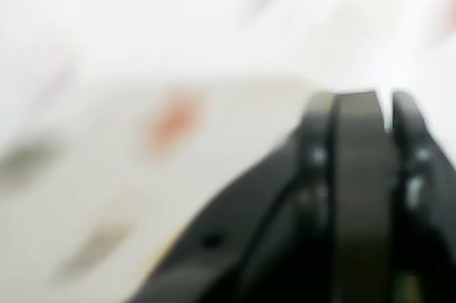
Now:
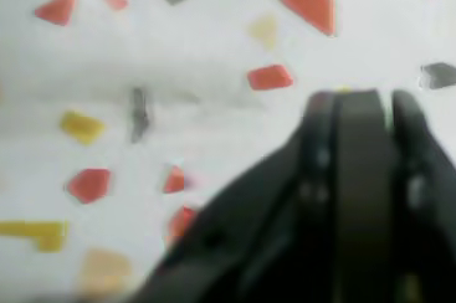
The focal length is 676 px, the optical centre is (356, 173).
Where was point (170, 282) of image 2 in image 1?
on the gripper
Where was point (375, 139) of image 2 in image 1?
on the gripper
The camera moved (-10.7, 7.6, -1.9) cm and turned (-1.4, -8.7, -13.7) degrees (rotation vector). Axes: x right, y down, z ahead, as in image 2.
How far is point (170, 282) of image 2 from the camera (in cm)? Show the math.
In image 1: it moves with the camera, so can't triangulate
Depth by eye: about 8.0 cm
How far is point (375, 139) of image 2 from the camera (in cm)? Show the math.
In image 1: it moves with the camera, so can't triangulate
Depth by eye: about 10.5 cm
